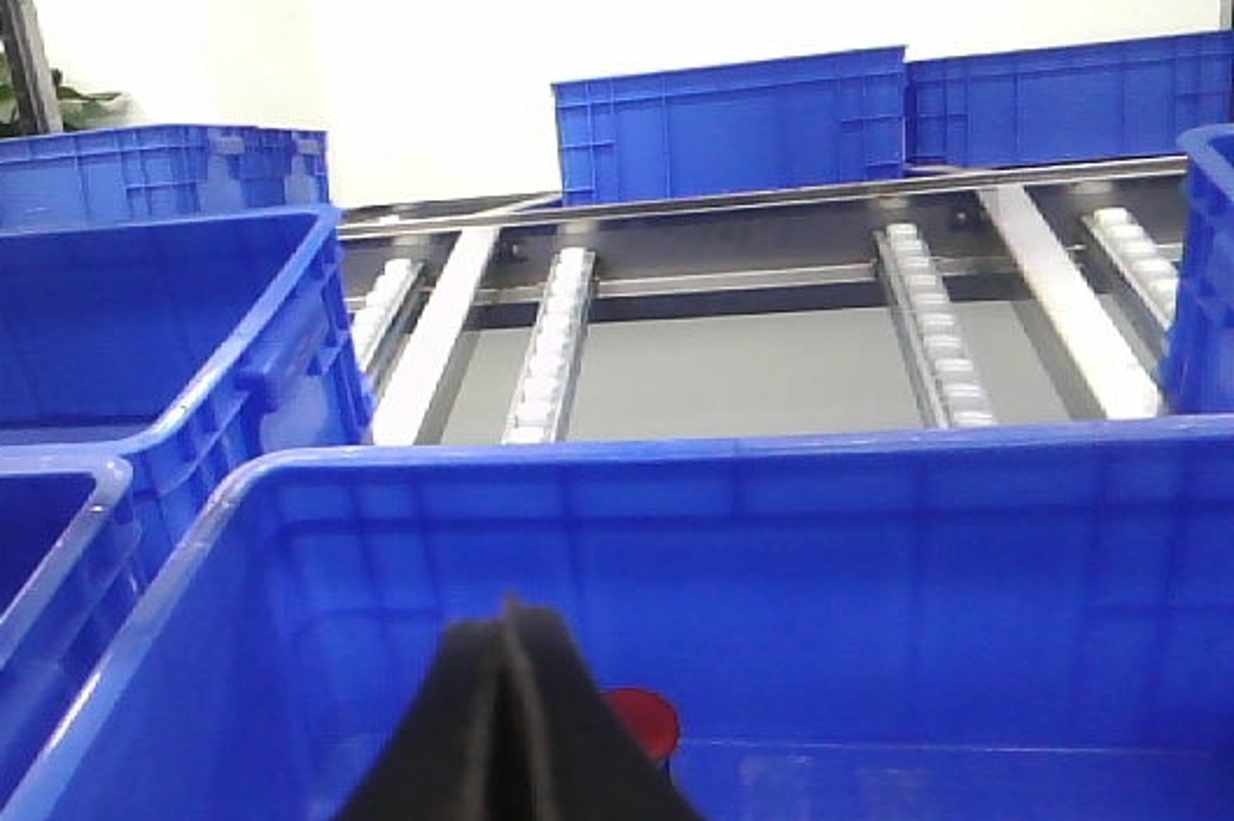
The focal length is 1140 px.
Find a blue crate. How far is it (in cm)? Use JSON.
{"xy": [784, 122], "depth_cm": 135.3}
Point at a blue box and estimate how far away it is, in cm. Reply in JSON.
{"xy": [138, 173], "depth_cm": 154.7}
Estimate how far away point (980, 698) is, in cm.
48.1
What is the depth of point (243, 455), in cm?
60.4
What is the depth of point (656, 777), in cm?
8.4
